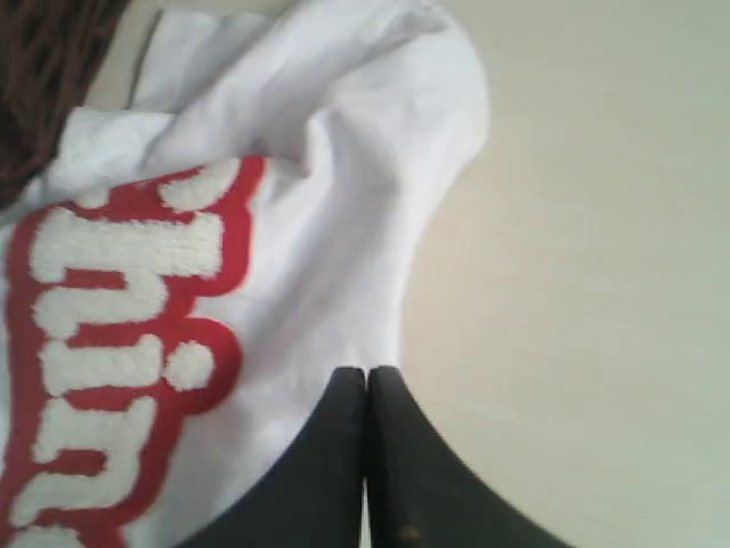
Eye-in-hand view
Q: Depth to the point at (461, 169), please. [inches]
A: 10.4 in.
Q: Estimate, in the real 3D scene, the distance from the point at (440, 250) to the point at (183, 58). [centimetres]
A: 16.8 cm.
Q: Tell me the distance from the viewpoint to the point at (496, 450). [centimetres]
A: 21.8 cm.
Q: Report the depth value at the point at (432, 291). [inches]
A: 9.6 in.
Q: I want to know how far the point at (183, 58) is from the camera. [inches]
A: 11.6 in.
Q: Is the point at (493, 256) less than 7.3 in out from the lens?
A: No.
